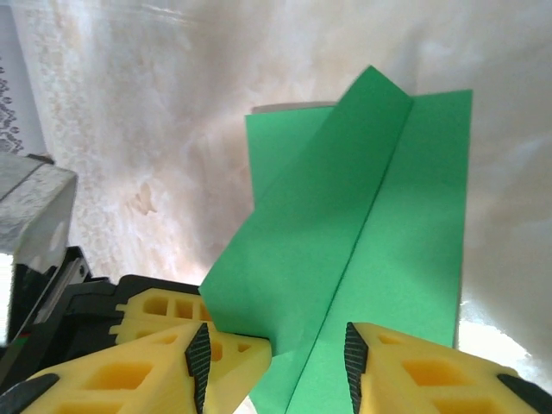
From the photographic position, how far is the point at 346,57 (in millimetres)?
112

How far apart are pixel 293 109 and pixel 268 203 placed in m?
0.04

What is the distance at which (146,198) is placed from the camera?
285mm

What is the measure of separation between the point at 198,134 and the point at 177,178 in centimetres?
4.7

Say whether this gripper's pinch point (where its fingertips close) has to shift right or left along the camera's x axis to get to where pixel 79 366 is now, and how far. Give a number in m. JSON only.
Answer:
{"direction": "left", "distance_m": 0.040}

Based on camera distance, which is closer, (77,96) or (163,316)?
(163,316)

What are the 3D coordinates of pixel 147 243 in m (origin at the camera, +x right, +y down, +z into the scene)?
(-0.117, 0.030, 0.308)

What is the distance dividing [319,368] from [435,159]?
10.8 centimetres

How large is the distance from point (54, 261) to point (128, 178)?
18.8cm

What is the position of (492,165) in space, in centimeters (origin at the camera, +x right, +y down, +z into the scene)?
(5.5, -1.2, 8.6)

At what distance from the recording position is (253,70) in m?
0.15

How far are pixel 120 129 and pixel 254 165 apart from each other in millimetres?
197

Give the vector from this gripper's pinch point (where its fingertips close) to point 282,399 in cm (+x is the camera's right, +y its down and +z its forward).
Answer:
(0.3, 6.2, 8.1)

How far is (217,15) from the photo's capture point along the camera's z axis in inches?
6.30

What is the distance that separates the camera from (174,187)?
23.6 centimetres

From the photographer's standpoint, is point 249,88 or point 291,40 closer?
point 291,40

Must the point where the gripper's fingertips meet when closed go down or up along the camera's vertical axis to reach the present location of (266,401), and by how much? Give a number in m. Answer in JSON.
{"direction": "down", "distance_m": 0.063}

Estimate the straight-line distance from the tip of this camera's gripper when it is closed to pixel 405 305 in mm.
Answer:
48

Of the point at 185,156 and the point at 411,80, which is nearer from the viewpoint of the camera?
the point at 411,80

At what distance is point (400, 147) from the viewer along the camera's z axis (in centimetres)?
10.3

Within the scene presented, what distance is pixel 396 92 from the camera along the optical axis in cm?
10.0

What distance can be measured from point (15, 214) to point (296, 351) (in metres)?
0.12

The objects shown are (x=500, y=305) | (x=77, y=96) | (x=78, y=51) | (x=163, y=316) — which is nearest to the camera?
(x=500, y=305)

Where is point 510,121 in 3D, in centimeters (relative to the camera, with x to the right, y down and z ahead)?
(5.7, -2.2, 8.1)

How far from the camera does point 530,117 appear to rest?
78mm

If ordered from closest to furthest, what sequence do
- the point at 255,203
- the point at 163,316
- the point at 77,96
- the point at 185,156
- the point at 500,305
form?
the point at 500,305
the point at 163,316
the point at 255,203
the point at 185,156
the point at 77,96

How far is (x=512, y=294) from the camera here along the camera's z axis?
0.09 meters
